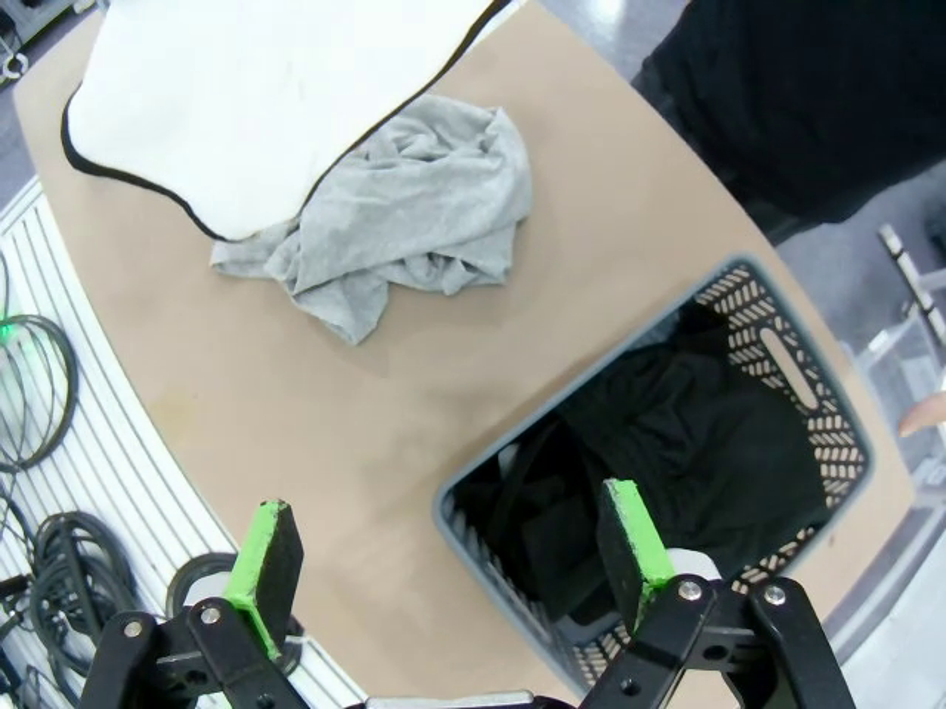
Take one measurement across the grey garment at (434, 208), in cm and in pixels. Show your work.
Actual size ≈ 23.8 cm
Edges: (298, 307), (524, 145)
Apparent size = √((524 - 298)² + (307 - 145)²) = 278 px
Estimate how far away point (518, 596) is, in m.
0.38
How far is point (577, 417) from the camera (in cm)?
38.0
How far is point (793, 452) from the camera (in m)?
0.33
